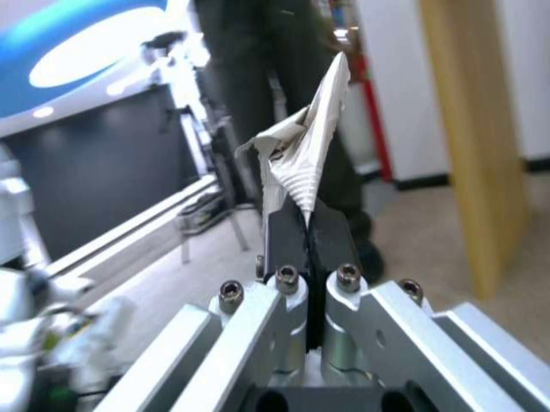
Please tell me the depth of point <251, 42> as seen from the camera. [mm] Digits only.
793
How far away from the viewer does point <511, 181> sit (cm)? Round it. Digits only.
69
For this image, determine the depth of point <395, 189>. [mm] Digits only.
1456
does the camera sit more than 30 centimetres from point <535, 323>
Yes.
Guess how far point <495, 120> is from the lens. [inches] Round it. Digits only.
26
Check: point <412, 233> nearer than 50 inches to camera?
Yes.
